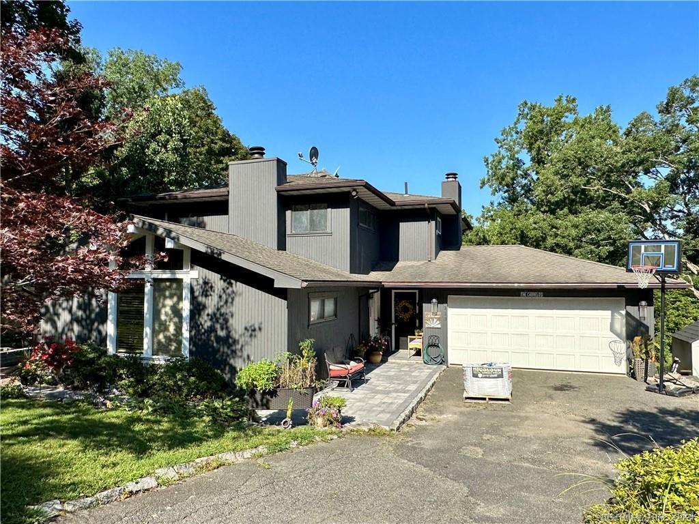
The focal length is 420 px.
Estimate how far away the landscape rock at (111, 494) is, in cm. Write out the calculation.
Opposite edges: (97, 500), (123, 491)
Physical size ≈ 32.0 cm
Size in pixels = √((123 - 97)² + (500 - 491)²) = 28 px
Distance from the camera = focal length × physical size / size in pixels = 420 × 32.0 / 28 = 480.0 cm
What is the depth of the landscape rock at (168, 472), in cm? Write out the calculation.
Opposite edges: (151, 476), (182, 470)
Physical size ≈ 41.3 cm
Size in pixels = √((182 - 151)² + (476 - 470)²) = 32 px
Distance from the camera = focal length × physical size / size in pixels = 420 × 41.3 / 32 = 542.1 cm
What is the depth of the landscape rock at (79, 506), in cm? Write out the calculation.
Opposite edges: (63, 508), (96, 501)
Physical size ≈ 36.6 cm
Size in pixels = √((96 - 63)² + (508 - 501)²) = 34 px
Distance from the camera = focal length × physical size / size in pixels = 420 × 36.6 / 34 = 452.1 cm
